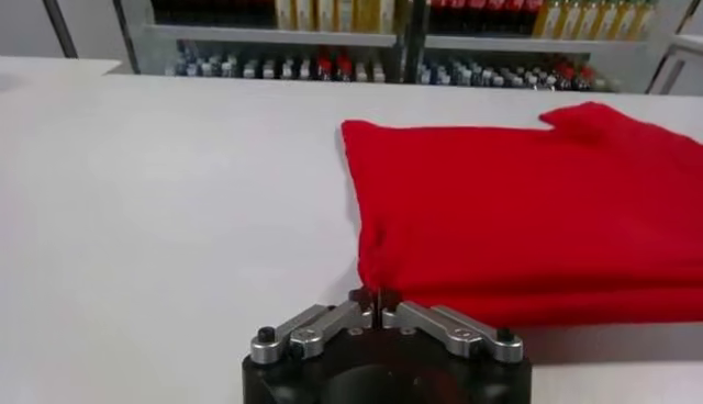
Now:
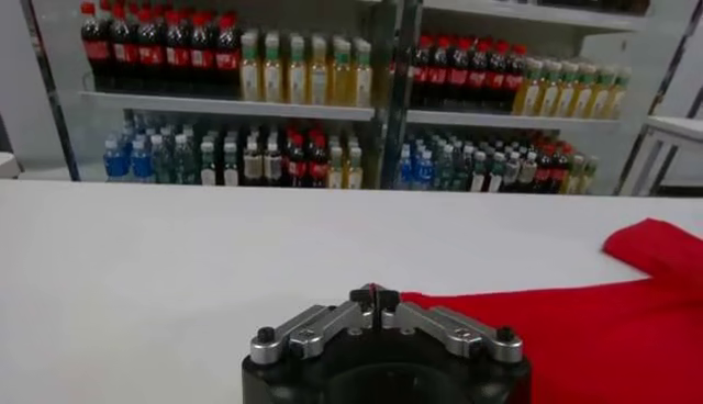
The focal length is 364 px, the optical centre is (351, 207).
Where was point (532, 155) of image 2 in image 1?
[551, 79]
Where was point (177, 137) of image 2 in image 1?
[223, 65]
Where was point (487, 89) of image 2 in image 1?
[506, 12]
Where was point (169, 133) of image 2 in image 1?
[216, 62]
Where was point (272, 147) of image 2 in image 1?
[305, 73]
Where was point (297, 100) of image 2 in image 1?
[325, 28]
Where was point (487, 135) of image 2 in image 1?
[509, 62]
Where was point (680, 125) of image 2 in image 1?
[702, 42]
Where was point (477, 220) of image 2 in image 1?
[444, 102]
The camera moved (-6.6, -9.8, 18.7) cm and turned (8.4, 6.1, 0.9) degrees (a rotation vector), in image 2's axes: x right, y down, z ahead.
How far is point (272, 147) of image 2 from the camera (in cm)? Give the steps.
Match in image 1: (305, 73)
Lens distortion: small
Corrected for the turn = (305, 73) rotated by (-8.4, -6.1, -0.9) degrees = (266, 130)
Shift in y = 130 − 147 = -17 px
Pixels from centre = 130 − 207 = -77 px
Depth = (focal length × move down − pixels from centre × move ahead) / shift = (364 × (-9.8) − (-77) × 18.7) / (-17) = (-3567.2 − (-1439.9)) / (-17) = -2127.3 / (-17) = 125.1 cm
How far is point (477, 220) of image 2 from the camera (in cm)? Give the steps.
Match in image 1: (444, 102)
Lens distortion: small
Corrected for the turn = (444, 102) rotated by (-8.4, -6.1, -0.9) degrees = (400, 158)
Shift in x = 400 − 477 = -77 px
Pixels from centre = 400 − 351 = 49 px
Depth = (focal length × move right − pixels from centre × move ahead) / shift = (364 × (-6.6) − 49 × 18.7) / (-77) = (-2402.4 − 916.3) / (-77) = -3318.7 / (-77) = 43.1 cm
